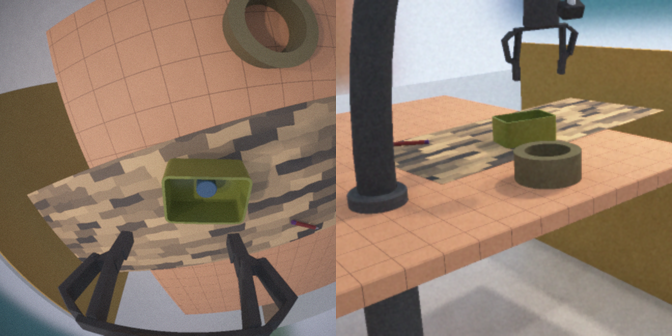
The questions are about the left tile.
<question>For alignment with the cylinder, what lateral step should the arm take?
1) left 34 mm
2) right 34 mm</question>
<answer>2</answer>
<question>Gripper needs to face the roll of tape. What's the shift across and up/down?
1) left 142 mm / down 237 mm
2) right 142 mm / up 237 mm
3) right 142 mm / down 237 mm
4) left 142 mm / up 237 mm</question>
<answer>2</answer>
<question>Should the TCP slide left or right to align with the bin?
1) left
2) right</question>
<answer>2</answer>
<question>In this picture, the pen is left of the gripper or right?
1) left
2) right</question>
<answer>2</answer>
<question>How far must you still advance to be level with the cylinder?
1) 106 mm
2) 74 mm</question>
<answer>1</answer>
